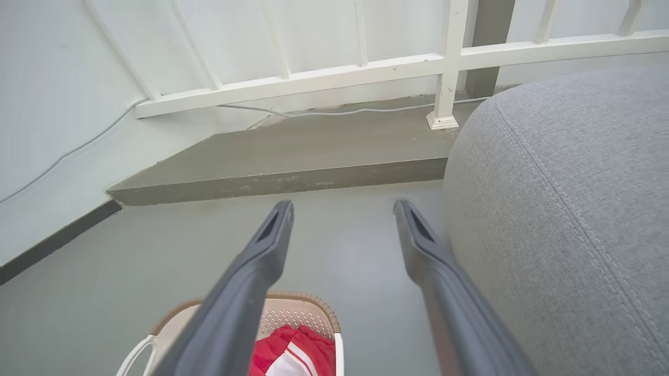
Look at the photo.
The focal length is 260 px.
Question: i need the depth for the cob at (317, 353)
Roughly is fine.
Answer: I don't see any cob in this image.

Question: Judging by depth only, is pixel (131, 139) nearer to the viewer than pixel (589, 348)?
Answer: No

Question: Can the camera see the basket right now?
Answer: Yes

